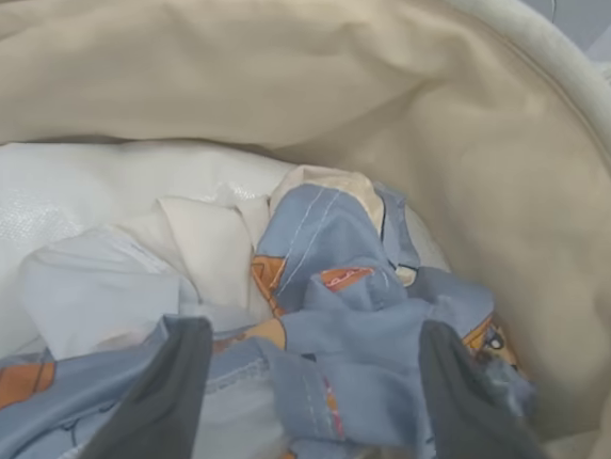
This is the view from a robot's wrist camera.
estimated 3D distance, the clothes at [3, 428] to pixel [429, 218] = 17.2 cm
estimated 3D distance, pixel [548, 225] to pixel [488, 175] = 2.8 cm
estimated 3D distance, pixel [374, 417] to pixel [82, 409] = 8.5 cm
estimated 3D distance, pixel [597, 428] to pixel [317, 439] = 10.1 cm
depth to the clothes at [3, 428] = 15.1 cm
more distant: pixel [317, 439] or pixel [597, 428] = Pixel [597, 428]
